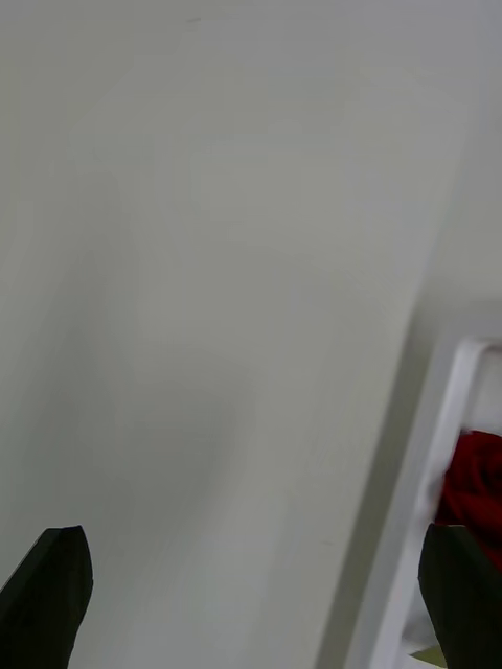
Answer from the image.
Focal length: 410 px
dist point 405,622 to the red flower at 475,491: 82 mm
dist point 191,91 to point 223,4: 52 mm
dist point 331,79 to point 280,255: 105 mm
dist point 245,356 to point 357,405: 74 mm
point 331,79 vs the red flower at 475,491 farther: point 331,79
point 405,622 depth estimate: 217 mm
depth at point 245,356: 249 mm
